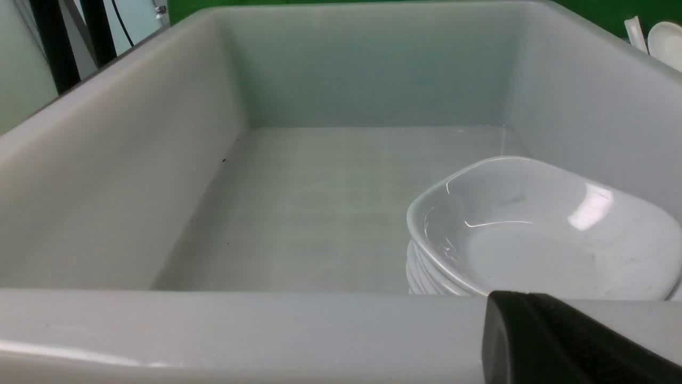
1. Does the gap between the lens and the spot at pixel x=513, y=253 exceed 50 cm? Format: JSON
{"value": false}
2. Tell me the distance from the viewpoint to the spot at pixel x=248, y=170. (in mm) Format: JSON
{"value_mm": 522}
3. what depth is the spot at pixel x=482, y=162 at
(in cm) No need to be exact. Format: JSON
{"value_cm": 30}
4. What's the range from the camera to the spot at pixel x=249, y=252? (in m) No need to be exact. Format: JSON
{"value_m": 0.40}
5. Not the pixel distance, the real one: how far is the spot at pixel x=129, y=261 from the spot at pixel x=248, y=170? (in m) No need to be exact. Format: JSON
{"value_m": 0.20}
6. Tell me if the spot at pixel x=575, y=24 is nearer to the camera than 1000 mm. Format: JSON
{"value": true}
